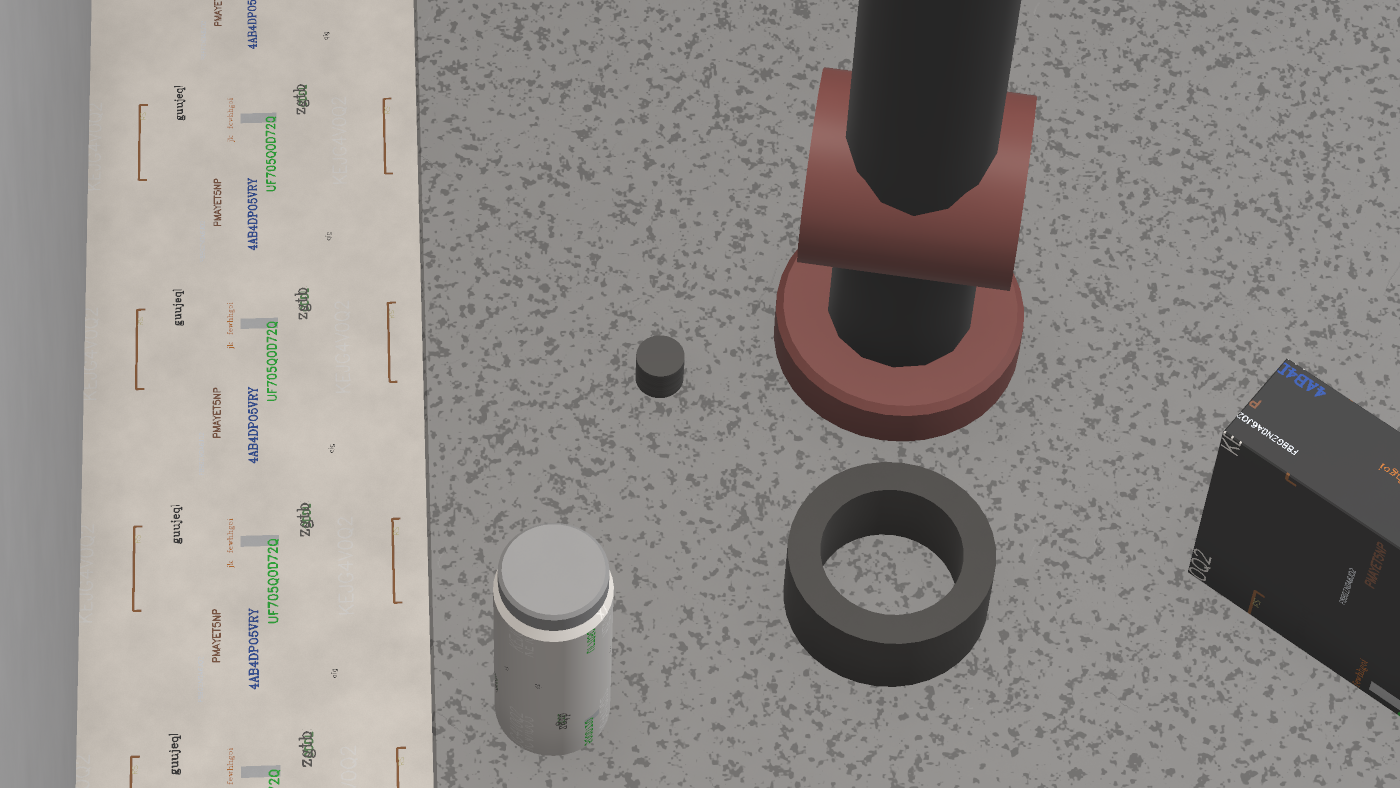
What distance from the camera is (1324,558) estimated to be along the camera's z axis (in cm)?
234.9

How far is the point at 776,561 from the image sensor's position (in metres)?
2.450

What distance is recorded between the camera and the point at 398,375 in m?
3.607

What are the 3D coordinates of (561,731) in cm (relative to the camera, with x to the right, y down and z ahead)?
(-7.2, 17.5, 235.5)

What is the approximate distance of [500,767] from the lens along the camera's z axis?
238.0 cm

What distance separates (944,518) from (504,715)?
259mm

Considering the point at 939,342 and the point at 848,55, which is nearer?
the point at 939,342

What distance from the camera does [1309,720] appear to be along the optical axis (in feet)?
7.904

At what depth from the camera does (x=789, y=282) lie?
250.2 centimetres

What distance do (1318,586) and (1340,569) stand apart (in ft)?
0.096

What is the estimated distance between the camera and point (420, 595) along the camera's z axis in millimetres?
3503

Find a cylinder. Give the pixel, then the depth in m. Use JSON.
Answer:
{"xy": [659, 366], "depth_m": 2.485}

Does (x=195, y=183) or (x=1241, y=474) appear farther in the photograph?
(x=195, y=183)

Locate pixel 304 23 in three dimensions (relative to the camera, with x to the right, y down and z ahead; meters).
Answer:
(-0.330, -0.309, 3.785)

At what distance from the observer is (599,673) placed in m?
2.324

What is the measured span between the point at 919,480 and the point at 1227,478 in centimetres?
17.0

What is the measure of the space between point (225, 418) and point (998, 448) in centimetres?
121.5
